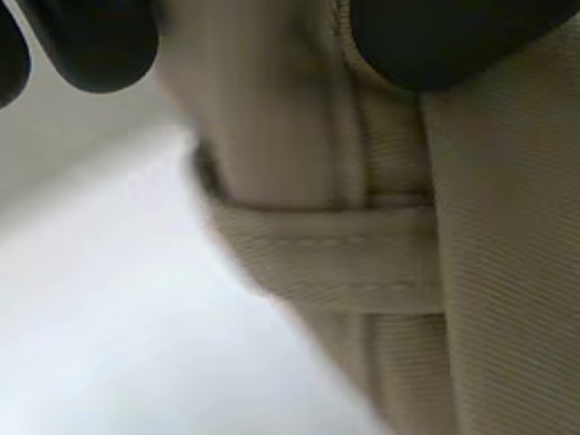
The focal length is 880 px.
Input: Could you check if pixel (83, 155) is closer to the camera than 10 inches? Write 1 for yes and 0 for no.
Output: 0
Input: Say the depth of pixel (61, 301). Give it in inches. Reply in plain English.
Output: The estimated depth of pixel (61, 301) from the camera is 17.3 inches.
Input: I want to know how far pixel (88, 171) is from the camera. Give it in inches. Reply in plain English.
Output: Pixel (88, 171) is at a depth of 22.6 inches.
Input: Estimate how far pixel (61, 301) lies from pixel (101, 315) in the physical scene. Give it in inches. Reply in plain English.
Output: Pixel (61, 301) lies at a distance from pixel (101, 315) of about 1.8 inches.
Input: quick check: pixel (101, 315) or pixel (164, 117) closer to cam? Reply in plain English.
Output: In this photo, of pixel (101, 315) and pixel (164, 117), the one closer to the camera is pixel (101, 315).
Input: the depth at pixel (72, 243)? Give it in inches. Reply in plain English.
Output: Measured from the camera, pixel (72, 243) is 19.7 inches away.
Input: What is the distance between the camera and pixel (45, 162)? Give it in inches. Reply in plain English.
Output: The estimated depth of pixel (45, 162) from the camera is 22.1 inches.
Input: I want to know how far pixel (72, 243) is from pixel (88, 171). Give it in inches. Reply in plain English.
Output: The actual distance between pixel (72, 243) and pixel (88, 171) is close to 3.4 inches.
